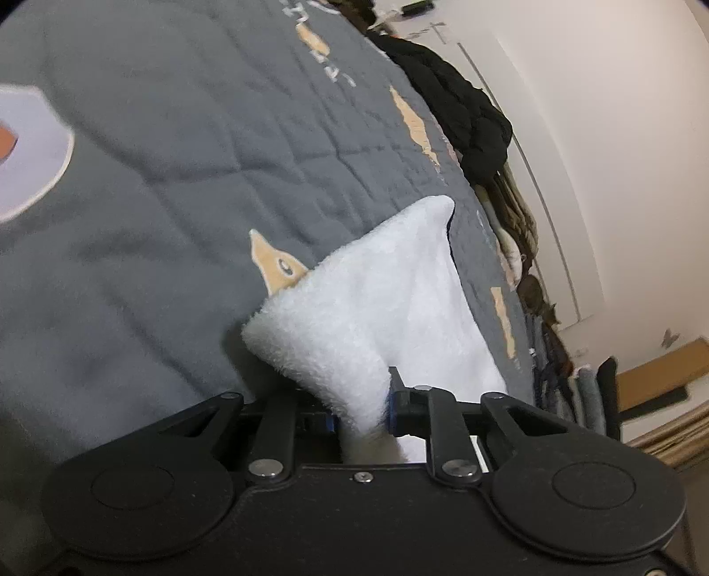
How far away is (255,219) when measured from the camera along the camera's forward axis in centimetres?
14.5

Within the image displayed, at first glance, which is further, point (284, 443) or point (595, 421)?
point (595, 421)

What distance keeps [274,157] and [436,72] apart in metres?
1.301

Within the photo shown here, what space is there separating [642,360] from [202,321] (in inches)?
100.57

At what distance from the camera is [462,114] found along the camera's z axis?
3.758ft

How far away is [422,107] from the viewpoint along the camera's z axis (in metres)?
0.965

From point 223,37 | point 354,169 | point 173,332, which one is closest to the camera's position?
point 173,332

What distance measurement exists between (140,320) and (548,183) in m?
1.798

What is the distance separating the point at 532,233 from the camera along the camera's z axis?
4.621 feet

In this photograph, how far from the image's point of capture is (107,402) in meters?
0.066

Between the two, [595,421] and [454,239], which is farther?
[595,421]

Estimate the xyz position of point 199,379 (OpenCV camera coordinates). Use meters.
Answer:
(-0.054, 0.028, 0.096)

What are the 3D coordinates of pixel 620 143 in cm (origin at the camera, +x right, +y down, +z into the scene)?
(137.9, -79.5, 123.9)

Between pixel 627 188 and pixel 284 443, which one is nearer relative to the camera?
pixel 284 443

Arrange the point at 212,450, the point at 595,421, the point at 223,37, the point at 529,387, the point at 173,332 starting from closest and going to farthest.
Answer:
the point at 212,450
the point at 173,332
the point at 223,37
the point at 595,421
the point at 529,387

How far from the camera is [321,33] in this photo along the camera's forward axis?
0.360m

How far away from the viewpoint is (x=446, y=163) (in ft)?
2.828

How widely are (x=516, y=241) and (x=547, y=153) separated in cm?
52.7

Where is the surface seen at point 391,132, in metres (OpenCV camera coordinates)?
(0.040, -0.230, 0.438)

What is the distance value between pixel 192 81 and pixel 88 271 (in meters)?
0.122

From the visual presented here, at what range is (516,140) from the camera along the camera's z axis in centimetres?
141.7

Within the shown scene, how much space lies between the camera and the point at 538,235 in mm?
1577

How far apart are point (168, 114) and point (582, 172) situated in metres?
1.862
